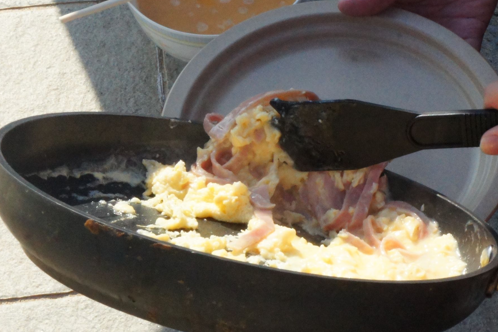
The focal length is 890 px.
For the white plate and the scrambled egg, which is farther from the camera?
white plate
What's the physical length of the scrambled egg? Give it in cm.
18.4
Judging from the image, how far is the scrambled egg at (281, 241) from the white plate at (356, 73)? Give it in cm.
16.8
